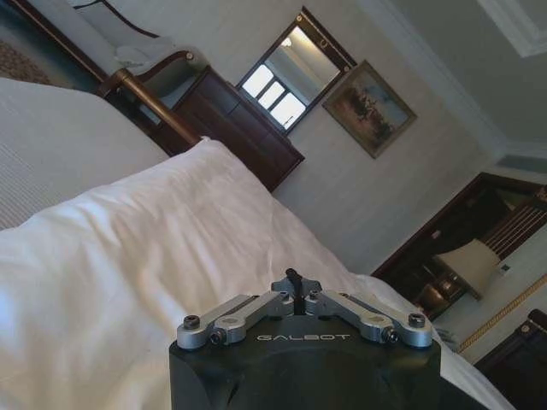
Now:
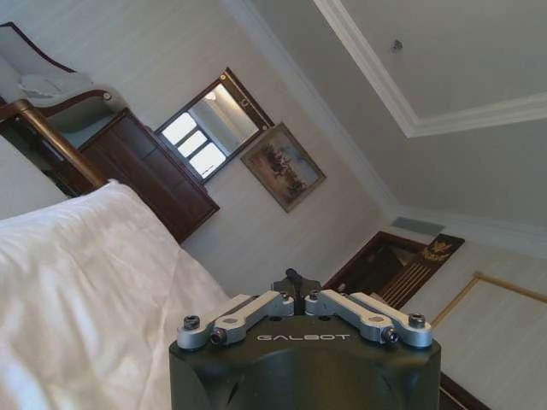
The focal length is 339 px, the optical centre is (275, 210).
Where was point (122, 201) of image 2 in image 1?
[217, 155]
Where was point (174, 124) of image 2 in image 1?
[253, 77]
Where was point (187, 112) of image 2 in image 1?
[264, 63]
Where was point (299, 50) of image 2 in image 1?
out of view
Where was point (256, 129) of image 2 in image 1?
[337, 71]
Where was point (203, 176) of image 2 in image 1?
[286, 127]
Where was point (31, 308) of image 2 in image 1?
[166, 249]
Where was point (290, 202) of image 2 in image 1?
[376, 147]
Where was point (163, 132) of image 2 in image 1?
[243, 86]
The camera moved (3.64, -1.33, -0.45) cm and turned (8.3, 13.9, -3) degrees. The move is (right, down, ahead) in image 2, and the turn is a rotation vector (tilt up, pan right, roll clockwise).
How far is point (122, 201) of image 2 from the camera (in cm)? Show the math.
Match in image 1: (217, 155)
Lens distortion: small
With the camera's turn undone = (217, 155) rotated by (-8.3, -13.9, 3) degrees = (130, 197)
Disparity in x = 130 - 122 = 8 px, too small to triangulate
Depth by eye ~ 123.9 cm
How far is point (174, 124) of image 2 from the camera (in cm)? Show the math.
Match in image 1: (253, 77)
Lens distortion: small
With the camera's turn undone = (253, 77) rotated by (-8.3, -13.9, 3) degrees = (176, 124)
Disparity in x = 176 - 174 = 2 px, too small to triangulate
Depth by eye ~ 333.1 cm
